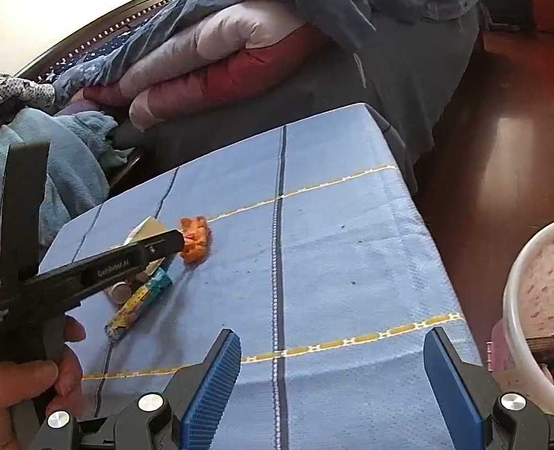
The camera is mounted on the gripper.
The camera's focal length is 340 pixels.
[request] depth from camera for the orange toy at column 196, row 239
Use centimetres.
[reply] 29.6
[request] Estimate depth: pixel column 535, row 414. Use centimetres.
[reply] 5.4
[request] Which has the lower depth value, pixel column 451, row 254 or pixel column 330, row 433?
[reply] pixel column 330, row 433
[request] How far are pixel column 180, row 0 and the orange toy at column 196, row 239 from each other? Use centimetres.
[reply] 54.6
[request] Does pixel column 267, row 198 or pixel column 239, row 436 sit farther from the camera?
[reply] pixel column 267, row 198
